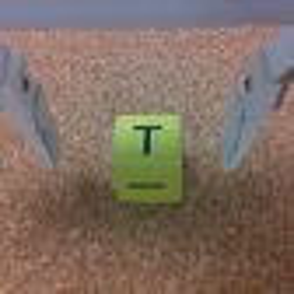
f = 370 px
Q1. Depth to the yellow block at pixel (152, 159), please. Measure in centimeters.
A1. 17.2 cm, roughly.

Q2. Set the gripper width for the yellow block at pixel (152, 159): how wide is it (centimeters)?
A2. 3.1 cm

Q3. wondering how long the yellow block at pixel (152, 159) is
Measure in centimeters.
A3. I'd say 4.4 cm.

